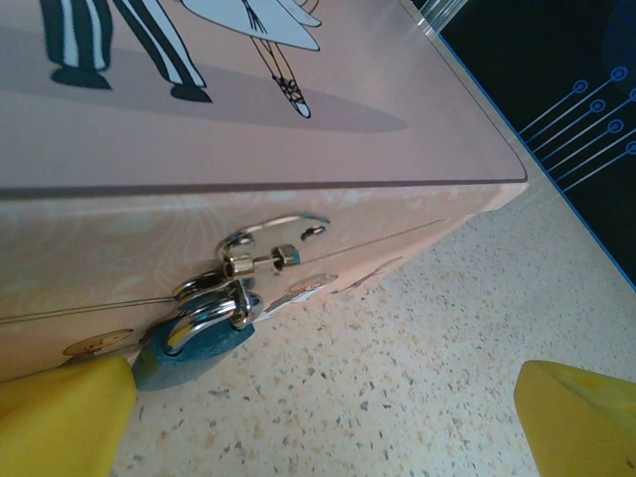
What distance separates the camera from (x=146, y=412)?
0.354 feet

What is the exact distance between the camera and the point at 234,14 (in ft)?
0.272

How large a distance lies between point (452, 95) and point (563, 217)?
412 mm

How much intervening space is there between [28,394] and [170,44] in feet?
0.227

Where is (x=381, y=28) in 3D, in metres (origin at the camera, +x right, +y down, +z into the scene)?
(0.023, -0.075, 0.137)

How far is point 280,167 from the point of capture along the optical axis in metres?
0.065

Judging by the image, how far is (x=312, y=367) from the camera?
0.484 feet

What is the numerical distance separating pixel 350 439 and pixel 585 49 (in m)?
0.626

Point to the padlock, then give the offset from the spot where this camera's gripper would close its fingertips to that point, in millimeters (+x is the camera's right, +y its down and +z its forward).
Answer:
[194, 350], offset (-31, -8, -1)

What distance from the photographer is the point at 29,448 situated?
0.207 feet

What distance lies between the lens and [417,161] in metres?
0.096

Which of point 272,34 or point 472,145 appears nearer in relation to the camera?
point 272,34

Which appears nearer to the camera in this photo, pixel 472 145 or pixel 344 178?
pixel 344 178

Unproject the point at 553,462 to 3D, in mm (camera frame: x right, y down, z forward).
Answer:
(49, 47, 79)

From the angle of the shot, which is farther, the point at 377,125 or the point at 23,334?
the point at 377,125

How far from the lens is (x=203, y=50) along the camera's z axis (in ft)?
0.226

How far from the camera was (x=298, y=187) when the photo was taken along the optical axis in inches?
2.56

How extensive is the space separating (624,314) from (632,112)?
0.280m
